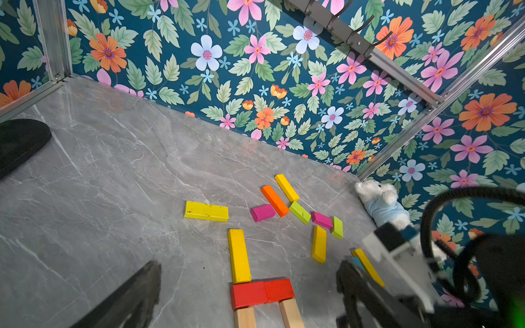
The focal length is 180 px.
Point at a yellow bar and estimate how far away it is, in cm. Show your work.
Location: (281, 180)
Edges: (277, 175), (296, 201)
Span in the image = sqrt((296 - 277)^2 + (201 - 175)^2) = 32 px
Real span: about 9.2 cm
Distance = focal length * real span / span in the image = 180 * 9.2 / 32 = 51.7 cm
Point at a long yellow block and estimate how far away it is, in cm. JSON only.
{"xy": [241, 275], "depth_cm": 31.8}
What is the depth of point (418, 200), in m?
0.691
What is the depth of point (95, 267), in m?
0.251
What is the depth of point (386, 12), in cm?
50.5
